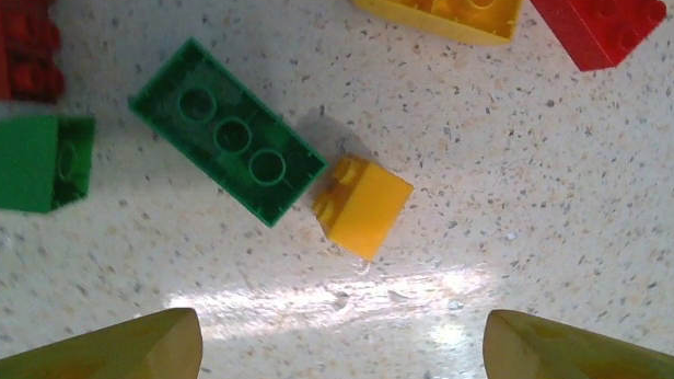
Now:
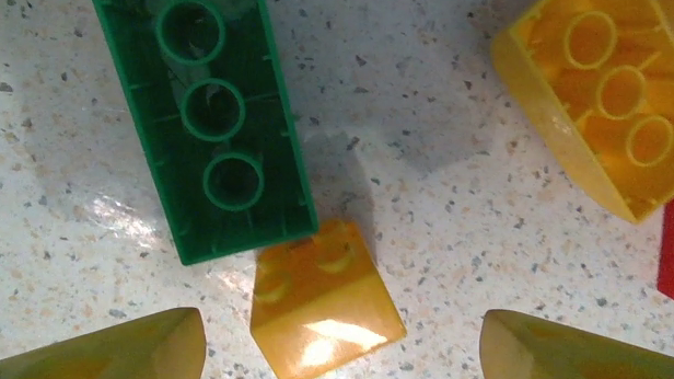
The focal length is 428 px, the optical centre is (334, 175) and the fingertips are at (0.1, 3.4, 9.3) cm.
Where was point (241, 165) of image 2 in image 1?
[266, 156]
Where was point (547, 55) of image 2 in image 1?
out of view
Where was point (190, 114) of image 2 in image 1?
[223, 145]
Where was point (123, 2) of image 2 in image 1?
[154, 115]
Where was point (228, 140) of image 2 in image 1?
[250, 147]
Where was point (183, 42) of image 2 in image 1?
[195, 114]
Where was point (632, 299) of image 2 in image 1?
[570, 88]
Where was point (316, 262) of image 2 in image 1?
[339, 181]
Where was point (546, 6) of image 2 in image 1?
out of view
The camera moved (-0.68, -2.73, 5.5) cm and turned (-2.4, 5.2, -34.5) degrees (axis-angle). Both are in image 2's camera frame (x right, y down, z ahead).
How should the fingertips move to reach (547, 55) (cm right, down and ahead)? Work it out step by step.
Match in image 1: out of view, so can't triangulate
Depth by eye ≈ 10.0 cm
Right of the camera = (x - centre x) × depth / focal length = (547 - 334) × 10.0 / 428 = 5.0 cm
Down from the camera = (y - centre y) × depth / focal length = (55 - 175) × 10.0 / 428 = -2.8 cm
Offset = (right, down, depth) - fingertips = (5.0, -2.8, 10.0) - (0.1, 3.4, 9.3) = (4.9, -6.2, 0.7) cm
Would closing now pinch that exact spot? no
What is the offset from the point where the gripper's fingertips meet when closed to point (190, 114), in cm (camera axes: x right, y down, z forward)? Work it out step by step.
Match in image 1: (223, 145)
Lens distortion: small
With the camera's turn undone = (223, 145) rotated by (2.4, -5.2, 34.5) degrees = (225, 56)
Disparity in y = 56 - 114 = -58 px
Pixels from centre = 56 - 175 = -119 px
Depth = (focal length × move down - pixels from centre × move ahead) / disparity = (428 × (-2.73) - (-119) × 5.5) / (-58) = (-1168.44 - (-654.5)) / (-58) = -513.94 / (-58) = 8.9 cm
Right of the camera = (x - centre x) × depth / focal length = (190 - 334) × 8.9 / 428 = -3.0 cm
Down from the camera = (y - centre y) × depth / focal length = (114 - 175) × 8.9 / 428 = -1.3 cm
Offset = (right, down, depth) - fingertips = (-3.0, -1.3, 8.9) - (0.1, 3.4, 9.3) = (-3.1, -4.7, -0.4) cm
Would closing now pinch that exact spot? no
